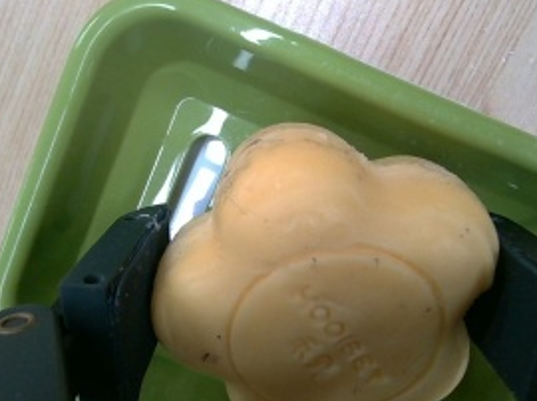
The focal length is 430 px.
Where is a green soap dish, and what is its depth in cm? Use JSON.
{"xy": [185, 70], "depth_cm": 10.3}
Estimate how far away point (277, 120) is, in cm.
10.8
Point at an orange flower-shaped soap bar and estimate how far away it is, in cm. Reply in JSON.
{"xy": [321, 280], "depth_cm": 6.0}
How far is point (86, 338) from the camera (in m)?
0.06
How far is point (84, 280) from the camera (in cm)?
6.4
